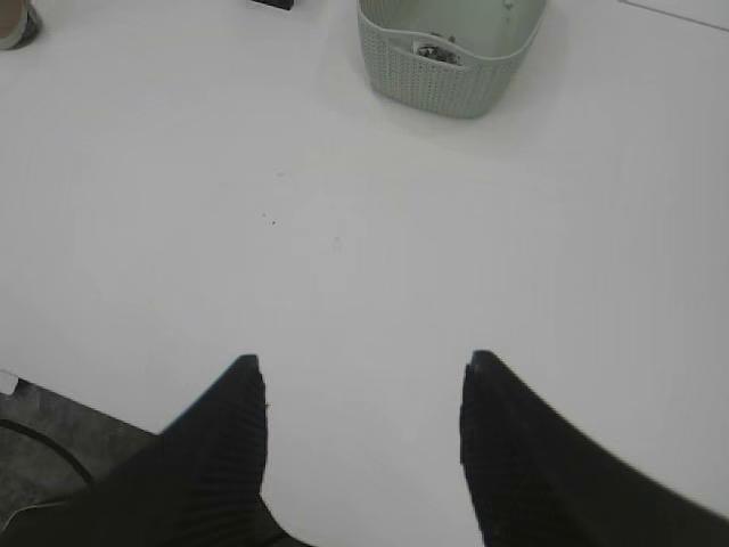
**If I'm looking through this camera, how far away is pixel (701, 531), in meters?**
0.060 m.

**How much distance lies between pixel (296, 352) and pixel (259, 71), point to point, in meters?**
0.289 m.

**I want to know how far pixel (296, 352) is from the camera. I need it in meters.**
0.433 m.

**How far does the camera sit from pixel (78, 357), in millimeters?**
429 mm.

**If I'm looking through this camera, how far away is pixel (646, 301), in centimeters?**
45.5 cm.

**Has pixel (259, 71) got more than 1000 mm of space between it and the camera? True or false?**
False.

